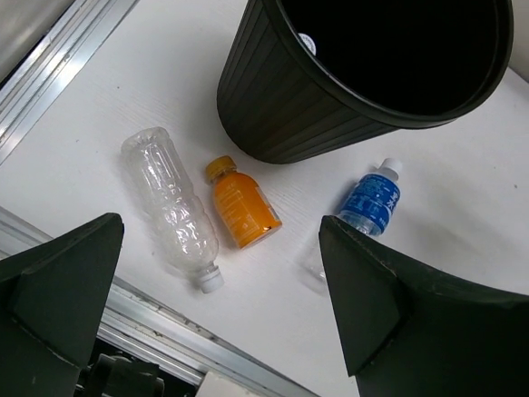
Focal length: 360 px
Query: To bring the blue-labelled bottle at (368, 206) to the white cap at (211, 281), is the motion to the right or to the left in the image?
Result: Left
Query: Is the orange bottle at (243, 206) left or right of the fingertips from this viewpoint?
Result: Right
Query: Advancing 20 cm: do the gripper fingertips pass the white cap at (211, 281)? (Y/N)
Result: Y
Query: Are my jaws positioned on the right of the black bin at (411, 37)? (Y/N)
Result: N
